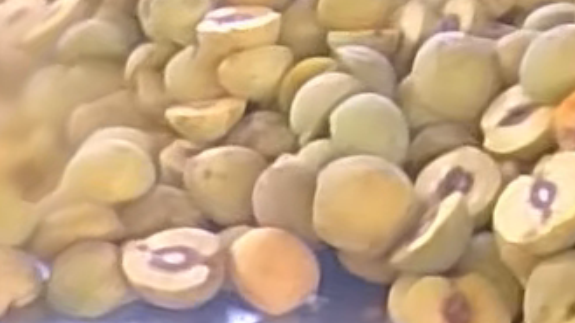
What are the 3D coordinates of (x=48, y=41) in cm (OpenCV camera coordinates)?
(-23.3, -11.7, 112.4)

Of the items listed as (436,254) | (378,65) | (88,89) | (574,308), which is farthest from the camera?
(88,89)

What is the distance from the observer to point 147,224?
0.840 m

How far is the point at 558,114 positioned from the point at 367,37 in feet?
0.734

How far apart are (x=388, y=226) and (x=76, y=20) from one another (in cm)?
47.6

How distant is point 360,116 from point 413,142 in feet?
0.151

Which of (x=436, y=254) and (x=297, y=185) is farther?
(x=297, y=185)

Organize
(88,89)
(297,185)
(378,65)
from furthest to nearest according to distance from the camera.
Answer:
(88,89) > (378,65) > (297,185)

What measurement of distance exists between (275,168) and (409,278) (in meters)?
0.145

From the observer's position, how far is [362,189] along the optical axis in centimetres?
78.0

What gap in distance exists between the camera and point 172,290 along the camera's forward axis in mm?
782

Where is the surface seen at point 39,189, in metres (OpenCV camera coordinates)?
(-0.198, 0.022, 0.922)

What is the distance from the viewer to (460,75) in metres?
0.877

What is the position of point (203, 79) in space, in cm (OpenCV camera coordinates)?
(-7.1, -7.0, 97.2)

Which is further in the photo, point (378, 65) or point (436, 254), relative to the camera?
point (378, 65)

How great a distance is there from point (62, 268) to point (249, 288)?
0.450 feet

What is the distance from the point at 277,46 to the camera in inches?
37.37

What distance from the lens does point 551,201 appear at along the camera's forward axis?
2.290 feet

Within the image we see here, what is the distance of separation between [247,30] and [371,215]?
0.259 meters

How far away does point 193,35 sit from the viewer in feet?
3.284

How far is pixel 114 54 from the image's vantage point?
1076mm

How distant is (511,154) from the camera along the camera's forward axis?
2.680 feet

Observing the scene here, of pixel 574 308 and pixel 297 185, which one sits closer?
pixel 574 308
